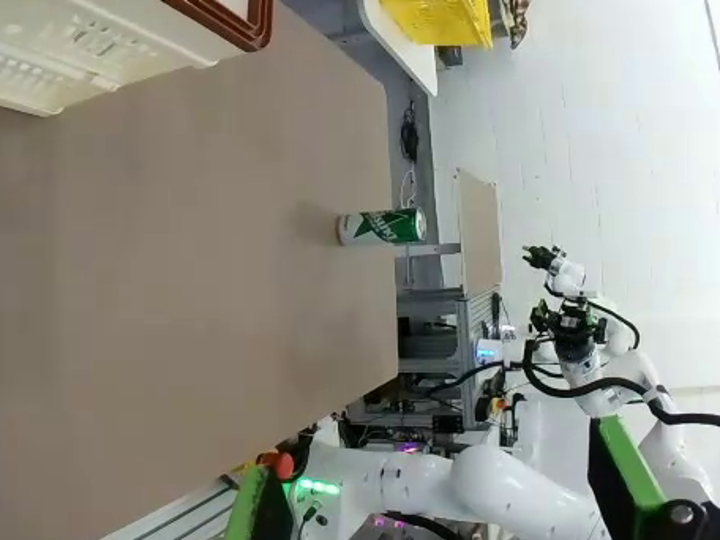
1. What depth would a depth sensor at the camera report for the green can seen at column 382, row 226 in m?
Approximately 0.866 m.
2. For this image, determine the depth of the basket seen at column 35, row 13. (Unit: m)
Approximately 0.234 m.
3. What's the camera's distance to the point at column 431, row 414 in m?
Approximately 2.794 m.
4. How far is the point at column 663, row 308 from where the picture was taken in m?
Approximately 3.951 m.
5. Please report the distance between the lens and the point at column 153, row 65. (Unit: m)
Approximately 0.324 m.
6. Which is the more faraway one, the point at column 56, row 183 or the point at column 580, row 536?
The point at column 580, row 536.
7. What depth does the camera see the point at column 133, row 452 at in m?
Approximately 0.466 m.
